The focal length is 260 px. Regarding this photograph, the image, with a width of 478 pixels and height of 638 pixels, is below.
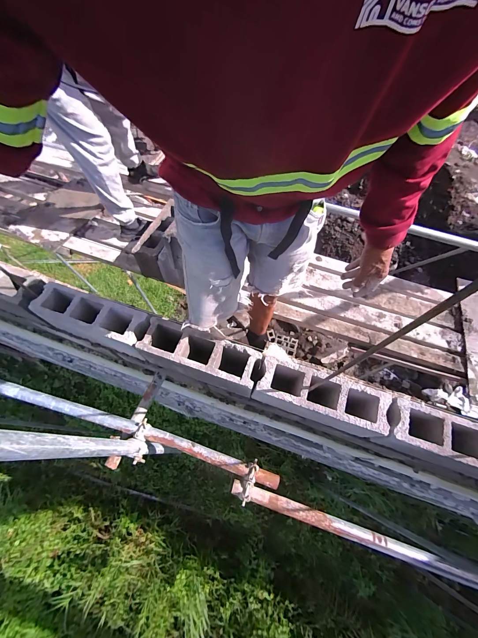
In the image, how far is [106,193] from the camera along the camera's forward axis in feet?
4.415

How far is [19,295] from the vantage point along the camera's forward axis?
1053 millimetres

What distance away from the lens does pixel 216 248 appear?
55.2cm

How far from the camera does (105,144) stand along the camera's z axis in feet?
3.906

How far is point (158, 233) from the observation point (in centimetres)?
132.1

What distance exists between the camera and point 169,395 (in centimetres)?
212.7

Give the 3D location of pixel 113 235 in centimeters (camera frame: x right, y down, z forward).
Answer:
(-75.4, -50.1, 156.5)

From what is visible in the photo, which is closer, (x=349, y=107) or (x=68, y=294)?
(x=349, y=107)

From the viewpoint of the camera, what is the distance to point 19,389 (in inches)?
44.38

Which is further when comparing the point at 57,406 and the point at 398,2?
the point at 57,406

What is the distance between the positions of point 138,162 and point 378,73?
1.916 m

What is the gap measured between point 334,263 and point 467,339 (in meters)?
0.756

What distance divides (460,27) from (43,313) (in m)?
1.164

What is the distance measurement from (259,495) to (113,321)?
86.3 centimetres

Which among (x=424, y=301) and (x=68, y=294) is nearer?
(x=68, y=294)

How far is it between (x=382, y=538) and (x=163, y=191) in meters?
2.164

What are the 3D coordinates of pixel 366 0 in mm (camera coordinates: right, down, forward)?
(82, -206, 168)

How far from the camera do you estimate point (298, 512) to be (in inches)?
38.92

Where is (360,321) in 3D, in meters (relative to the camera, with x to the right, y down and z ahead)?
(0.631, 0.013, 1.347)

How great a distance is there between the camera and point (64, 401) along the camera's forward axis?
3.692ft

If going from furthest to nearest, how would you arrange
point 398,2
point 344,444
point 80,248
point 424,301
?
point 80,248, point 424,301, point 344,444, point 398,2

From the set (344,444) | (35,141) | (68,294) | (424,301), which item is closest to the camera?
(35,141)

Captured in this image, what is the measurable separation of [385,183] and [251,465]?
103.5cm
